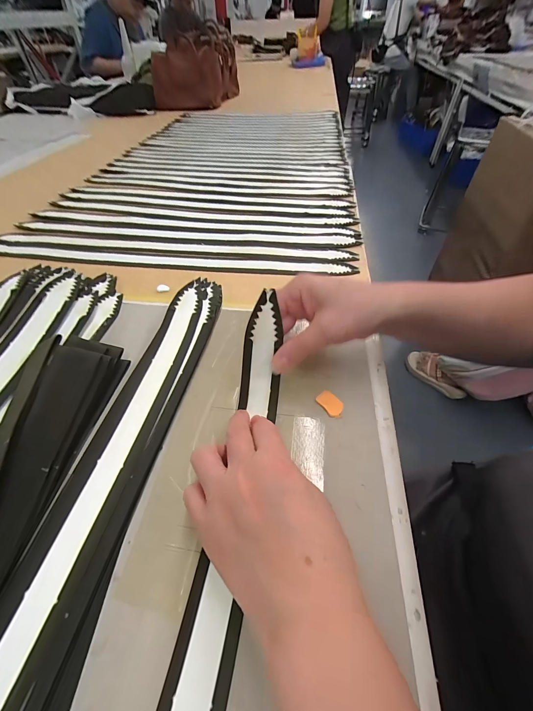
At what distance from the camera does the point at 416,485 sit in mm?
378

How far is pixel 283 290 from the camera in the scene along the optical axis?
27.3cm

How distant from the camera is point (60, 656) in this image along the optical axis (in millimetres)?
165

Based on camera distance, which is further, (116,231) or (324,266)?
(116,231)

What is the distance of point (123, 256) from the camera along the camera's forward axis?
1.487 feet

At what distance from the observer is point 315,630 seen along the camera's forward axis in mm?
140

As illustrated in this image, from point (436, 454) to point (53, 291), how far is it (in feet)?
3.050

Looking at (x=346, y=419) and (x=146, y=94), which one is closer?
(x=346, y=419)

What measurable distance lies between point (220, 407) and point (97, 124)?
1.359m

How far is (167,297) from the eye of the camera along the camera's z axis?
396 mm

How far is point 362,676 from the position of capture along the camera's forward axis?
0.128 meters

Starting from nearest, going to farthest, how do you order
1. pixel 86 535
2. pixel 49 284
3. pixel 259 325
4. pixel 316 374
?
pixel 86 535
pixel 259 325
pixel 316 374
pixel 49 284

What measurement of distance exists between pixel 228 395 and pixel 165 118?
4.504ft

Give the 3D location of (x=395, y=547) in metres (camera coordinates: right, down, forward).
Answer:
(0.092, 0.136, 0.215)

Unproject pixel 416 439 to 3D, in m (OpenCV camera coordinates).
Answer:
(0.431, 0.241, 0.868)

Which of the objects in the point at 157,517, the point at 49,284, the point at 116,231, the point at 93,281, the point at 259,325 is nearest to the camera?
the point at 157,517

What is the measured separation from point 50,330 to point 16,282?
0.094m

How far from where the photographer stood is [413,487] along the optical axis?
37.6cm

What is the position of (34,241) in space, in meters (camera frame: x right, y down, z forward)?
(-0.374, -0.184, 0.486)

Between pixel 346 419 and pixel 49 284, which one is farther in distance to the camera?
pixel 49 284

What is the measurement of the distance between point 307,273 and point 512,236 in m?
1.430

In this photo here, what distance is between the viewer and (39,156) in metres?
0.810

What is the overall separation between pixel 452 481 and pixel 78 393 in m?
0.422
